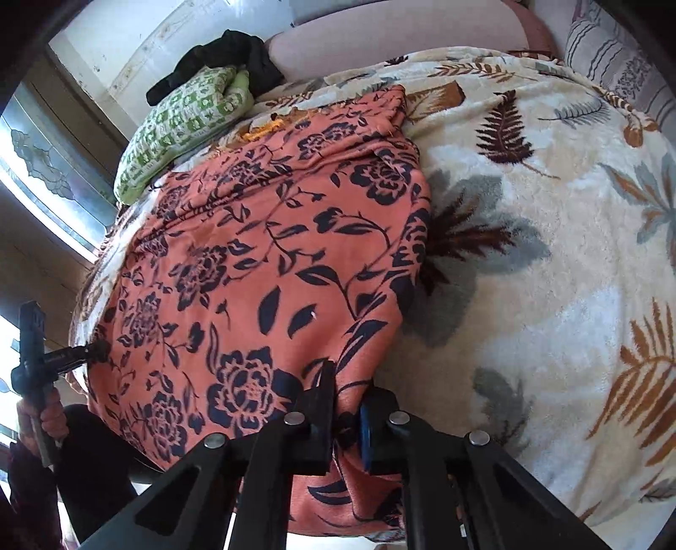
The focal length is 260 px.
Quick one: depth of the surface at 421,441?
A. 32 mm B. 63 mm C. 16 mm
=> B. 63 mm
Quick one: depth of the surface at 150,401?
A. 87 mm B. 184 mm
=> B. 184 mm
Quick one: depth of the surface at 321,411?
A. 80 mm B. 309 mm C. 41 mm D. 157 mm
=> A. 80 mm
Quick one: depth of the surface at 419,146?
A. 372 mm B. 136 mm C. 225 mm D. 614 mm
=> C. 225 mm
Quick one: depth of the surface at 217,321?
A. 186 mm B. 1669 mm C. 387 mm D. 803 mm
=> A. 186 mm
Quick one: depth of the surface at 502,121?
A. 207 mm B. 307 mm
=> A. 207 mm
